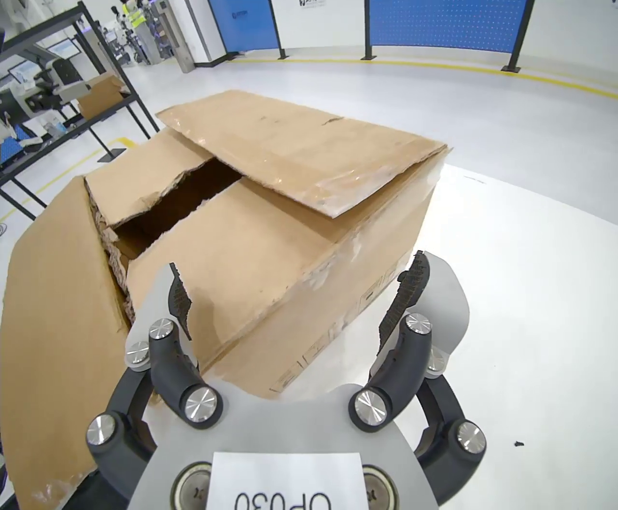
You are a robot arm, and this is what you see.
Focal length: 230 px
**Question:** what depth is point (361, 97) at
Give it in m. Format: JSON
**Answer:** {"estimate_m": 1.965}

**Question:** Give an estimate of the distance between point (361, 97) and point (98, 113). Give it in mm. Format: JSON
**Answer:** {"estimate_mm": 1891}

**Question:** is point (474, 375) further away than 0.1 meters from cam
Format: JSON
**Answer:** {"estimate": true}

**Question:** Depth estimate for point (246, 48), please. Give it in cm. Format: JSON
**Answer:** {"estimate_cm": 345.3}

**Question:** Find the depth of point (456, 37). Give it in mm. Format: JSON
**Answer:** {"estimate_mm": 1862}

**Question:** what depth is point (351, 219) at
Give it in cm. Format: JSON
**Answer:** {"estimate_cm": 14.2}

